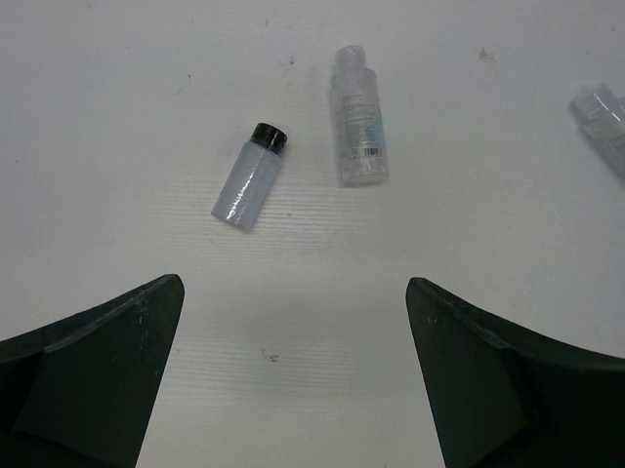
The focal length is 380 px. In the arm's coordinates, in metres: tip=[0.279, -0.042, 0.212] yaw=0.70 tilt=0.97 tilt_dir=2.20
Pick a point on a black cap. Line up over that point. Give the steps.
Black cap: pixel (266, 136)
Going straight down, the gripper lands at: (280, 278)
Offset right in the image ≈ -0.014 m
Offset up in the image ≈ 0.119 m
Image right, in the arm's axes = (cos(yaw), sin(yaw)) = (cos(0.70), sin(0.70)) = (0.765, 0.644)
Image up, in the arm's axes = (-sin(yaw), cos(yaw)) = (-0.644, 0.765)
Move = offset right · image right + offset up · image up = -0.014 · (0.765, 0.644) + 0.119 · (-0.644, 0.765) = (-0.087, 0.082) m
Goal = tip + move = (0.279, -0.042) + (-0.087, 0.082) = (0.192, 0.040) m
Distance to move = √((-0.087)² + 0.082²) = 0.120 m
Lined up before the move (within 0.02 m)? 0.120 ≥ 0.02, so no
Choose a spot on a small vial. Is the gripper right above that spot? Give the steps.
Small vial: pixel (246, 189)
Going straight down, the gripper lands at: (280, 278)
Offset right in the image ≈ -0.030 m
Offset up in the image ≈ 0.073 m
Image right, in the arm's axes = (cos(yaw), sin(yaw)) = (cos(0.70), sin(0.70)) = (0.765, 0.644)
Image up, in the arm's axes = (-sin(yaw), cos(yaw)) = (-0.644, 0.765)
Move = offset right · image right + offset up · image up = -0.030 · (0.765, 0.644) + 0.073 · (-0.644, 0.765) = (-0.070, 0.037) m
Goal = tip + move = (0.279, -0.042) + (-0.070, 0.037) = (0.209, -0.005) m
Distance to move = √((-0.070)² + 0.037²) = 0.079 m
Lined up (within 0.02 m)? 0.079 ≥ 0.02, so no
